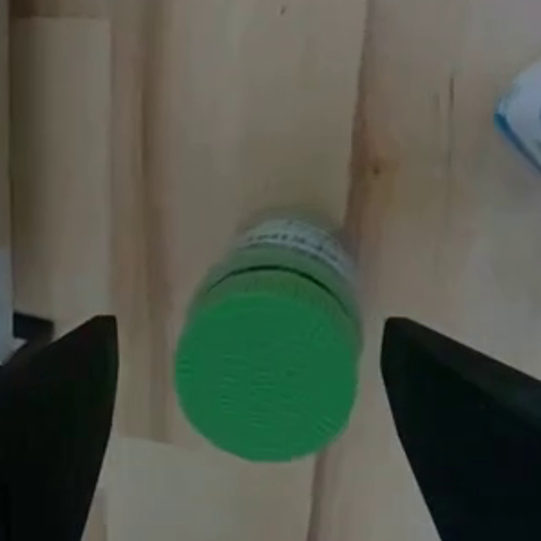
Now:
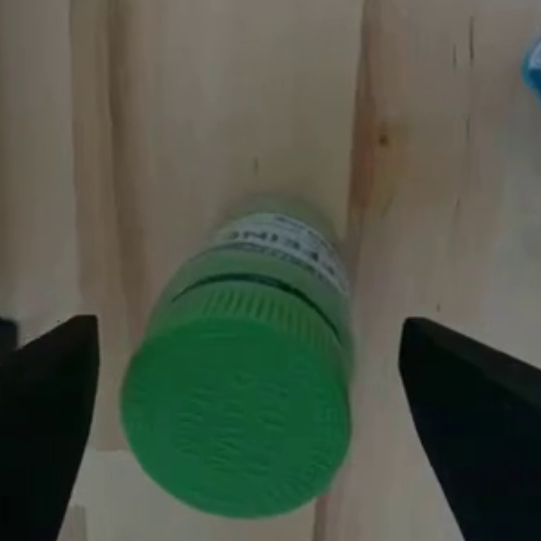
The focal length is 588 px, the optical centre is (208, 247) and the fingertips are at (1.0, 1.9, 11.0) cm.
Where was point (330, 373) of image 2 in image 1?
[342, 344]
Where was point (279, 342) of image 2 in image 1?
[301, 320]
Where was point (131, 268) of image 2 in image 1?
[155, 275]
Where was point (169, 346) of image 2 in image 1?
[210, 324]
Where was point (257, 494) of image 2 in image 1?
[283, 439]
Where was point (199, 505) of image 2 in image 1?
[234, 451]
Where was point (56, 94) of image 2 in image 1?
[95, 124]
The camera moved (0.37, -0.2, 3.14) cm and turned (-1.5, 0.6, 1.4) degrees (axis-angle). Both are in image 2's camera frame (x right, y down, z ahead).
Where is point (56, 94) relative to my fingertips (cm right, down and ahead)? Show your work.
Same point in image 1: (95, 124)
Lens distortion: small
Corrected for the turn = (95, 124) rotated by (1.5, -0.6, -1.4) degrees = (85, 110)
Shift in x = 85 - 56 = 29 px
Pixels from centre = 85 - 208 = -123 px
Depth = (focal length × move right - pixels from centre × move ahead) / shift = (588 × 0.37 - (-123) × 3.14) / 29 = (217.56 - (-386.22)) / 29 = 603.78 / 29 = 20.8 cm
Right of the camera = (x - centre x) × depth / focal length = (56 - 208) × 20.8 / 588 = -5.4 cm
Down from the camera = (y - centre y) × depth / focal length = (94 - 247) × 20.8 / 588 = -5.4 cm
From the fingertips = (right, down, depth) - fingertips = (-5.4, -5.4, 20.8) - (1.0, 1.9, 11.0) = (-6.4, -7.3, 9.8) cm
Would the fingertips close on that exact spot? no
